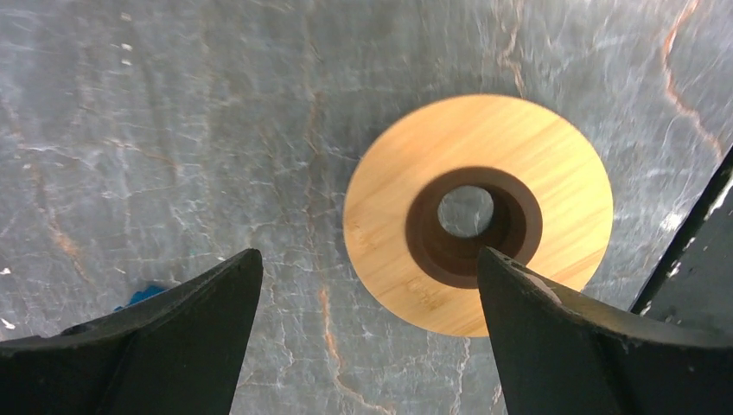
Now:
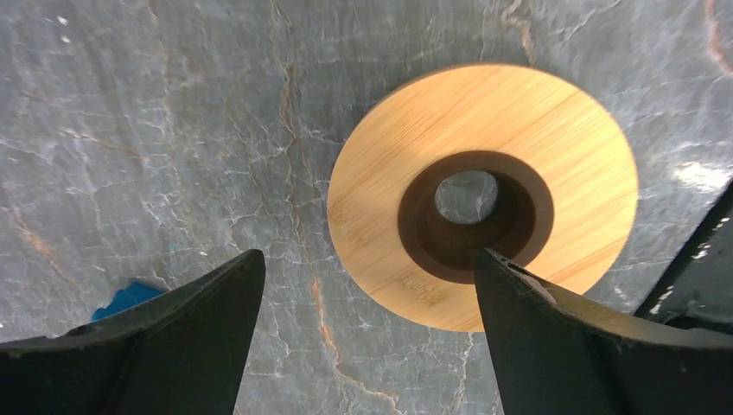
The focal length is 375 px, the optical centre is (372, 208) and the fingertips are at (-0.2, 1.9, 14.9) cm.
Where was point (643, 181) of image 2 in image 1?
[619, 203]
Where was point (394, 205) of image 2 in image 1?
[402, 213]
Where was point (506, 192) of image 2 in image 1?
[500, 206]
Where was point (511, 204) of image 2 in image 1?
[505, 217]
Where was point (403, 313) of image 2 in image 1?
[406, 316]
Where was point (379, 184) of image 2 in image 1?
[391, 194]
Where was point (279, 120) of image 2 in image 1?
[304, 138]
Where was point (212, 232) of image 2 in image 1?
[232, 238]
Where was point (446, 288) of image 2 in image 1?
[446, 292]
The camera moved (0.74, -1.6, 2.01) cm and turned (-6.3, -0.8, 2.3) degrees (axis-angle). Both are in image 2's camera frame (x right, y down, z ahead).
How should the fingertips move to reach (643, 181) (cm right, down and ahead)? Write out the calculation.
Same point in image 1: (619, 203)
Lens distortion: small
Without the rotation = (619, 203) rotated by (6.3, 0.8, -2.3) degrees = (628, 151)
Disparity in y = 151 - 181 = -30 px
Pixels from centre = 151 - 208 = -57 px
Depth = (focal length * move down - pixels from centre * move ahead) / disparity = (375 * (-1.6) - (-57) * 2.01) / (-30) = (-600 - (-114.57)) / (-30) = -485.43 / (-30) = 16.2 cm
Right of the camera = (x - centre x) * depth / focal length = (643 - 372) * 16.2 / 375 = 11.7 cm
Down from the camera = (y - centre y) * depth / focal length = (181 - 208) * 16.2 / 375 = -1.2 cm
Offset = (right, down, depth) - fingertips = (11.7, -1.2, 16.2) - (-0.2, 1.9, 14.9) = (11.9, -3.1, 1.3) cm
Between the fingers? no
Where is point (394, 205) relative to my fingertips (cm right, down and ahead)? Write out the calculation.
Same point in image 1: (402, 213)
Lens distortion: small
Without the rotation = (402, 213) rotated by (6.3, 0.8, -2.3) degrees = (407, 170)
Disparity in y = 170 - 205 = -35 px
Pixels from centre = 170 - 208 = -38 px
Depth = (focal length * move down - pixels from centre * move ahead) / disparity = (375 * (-1.6) - (-38) * 2.01) / (-35) = (-600 - (-76.38)) / (-35) = -523.62 / (-35) = 15.0 cm
Right of the camera = (x - centre x) * depth / focal length = (394 - 372) * 15.0 / 375 = 0.9 cm
Down from the camera = (y - centre y) * depth / focal length = (205 - 208) * 15.0 / 375 = -0.1 cm
Offset = (right, down, depth) - fingertips = (0.9, -0.1, 15.0) - (-0.2, 1.9, 14.9) = (1.1, -2.0, 0.1) cm
Between the fingers? no
